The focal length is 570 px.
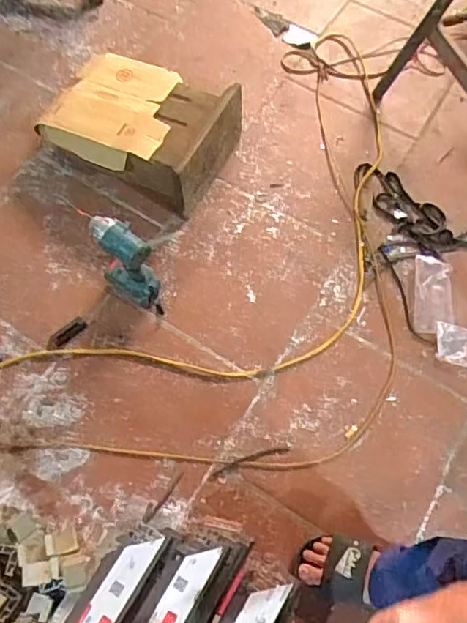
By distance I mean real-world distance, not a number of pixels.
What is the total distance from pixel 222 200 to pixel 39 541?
0.839 metres

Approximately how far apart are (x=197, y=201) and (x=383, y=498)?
0.769 m

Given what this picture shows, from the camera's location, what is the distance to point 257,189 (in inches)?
55.92

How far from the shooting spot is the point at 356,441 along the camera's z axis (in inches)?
46.67

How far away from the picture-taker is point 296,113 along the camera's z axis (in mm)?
1504

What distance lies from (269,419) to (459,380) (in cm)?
42.7

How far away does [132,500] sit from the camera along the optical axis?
1105 millimetres

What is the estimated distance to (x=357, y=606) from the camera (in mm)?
1049

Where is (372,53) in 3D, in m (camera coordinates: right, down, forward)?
(0.392, -0.731, 1.609)

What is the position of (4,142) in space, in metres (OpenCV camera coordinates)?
(-0.589, -0.434, 1.427)

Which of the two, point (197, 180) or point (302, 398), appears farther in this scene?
point (197, 180)

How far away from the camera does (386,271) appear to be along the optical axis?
4.402 ft

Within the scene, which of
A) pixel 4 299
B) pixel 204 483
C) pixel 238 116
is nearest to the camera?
pixel 204 483

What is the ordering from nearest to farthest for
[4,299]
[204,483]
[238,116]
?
[204,483], [4,299], [238,116]

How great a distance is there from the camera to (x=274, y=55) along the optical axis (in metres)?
1.600

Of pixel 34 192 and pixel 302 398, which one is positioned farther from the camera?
pixel 34 192

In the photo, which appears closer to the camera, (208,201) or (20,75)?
(208,201)

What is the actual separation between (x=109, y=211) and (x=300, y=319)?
517 mm

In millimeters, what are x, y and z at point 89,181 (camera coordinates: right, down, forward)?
(-354, -319, 1379)

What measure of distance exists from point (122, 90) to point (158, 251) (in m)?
0.406

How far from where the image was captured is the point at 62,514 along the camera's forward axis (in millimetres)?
1082

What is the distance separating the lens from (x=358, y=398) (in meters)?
1.221

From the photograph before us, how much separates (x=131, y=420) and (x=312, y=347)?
0.421 m
